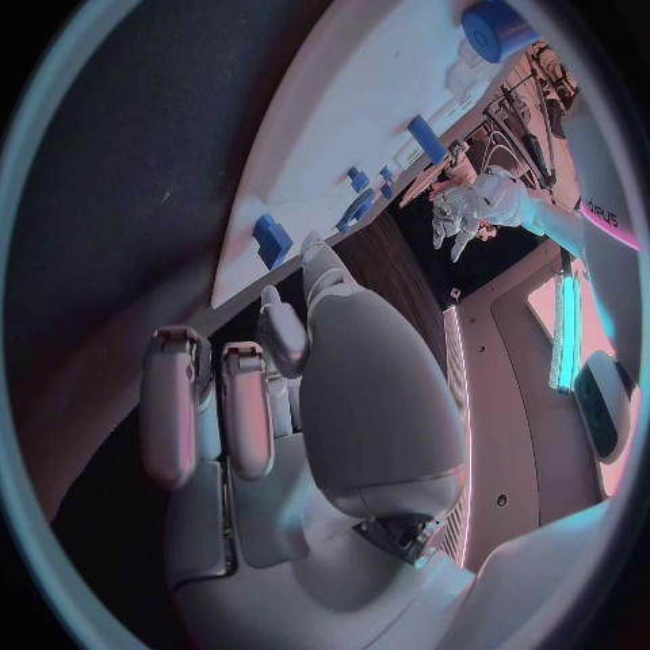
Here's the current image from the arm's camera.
Prompt: Could you estimate how far the surface at (x=199, y=198) is from the camera?
1. 13.6 centimetres 2. 6.6 centimetres 3. 3.2 centimetres
Response: 2

Prompt: If I'm looking through this camera, how far away is the surface at (x=340, y=148)?
1. 8.5 centimetres 2. 4.7 centimetres 3. 2.6 centimetres
Response: 1

Prompt: Can you tell how far the surface at (x=283, y=180) is from the camera?
1. 7.6 centimetres 2. 13.0 centimetres
Response: 1

Prompt: Calculate the distance from the surface at (x=340, y=148) to the surface at (x=248, y=276).
1. 3.6 centimetres 2. 5.6 centimetres 3. 8.6 centimetres 4. 13.3 centimetres
Response: 4

Prompt: Of the surface at (x=279, y=230) and the surface at (x=164, y=260), which lies nearer to the camera?
1. the surface at (x=164, y=260) 2. the surface at (x=279, y=230)
Response: 1

Prompt: Could you estimate how much farther the surface at (x=248, y=276) is from the camera than the surface at (x=179, y=248)?
1. 7.2 centimetres 2. 10.1 centimetres
Response: 2

Prompt: What's the spatial distance between the surface at (x=199, y=198) and the surface at (x=164, y=260)?
1. 1.8 centimetres 2. 3.3 centimetres
Response: 2

